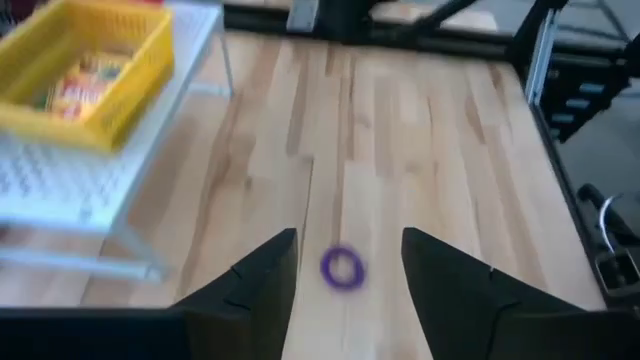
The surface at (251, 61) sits 573 millimeters from the camera.
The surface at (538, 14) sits 552 millimeters from the camera.
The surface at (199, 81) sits 533 millimeters from the camera.
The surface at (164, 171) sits 434 millimeters from the camera.
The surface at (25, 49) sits 276 millimeters from the camera.
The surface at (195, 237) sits 387 millimeters from the camera.
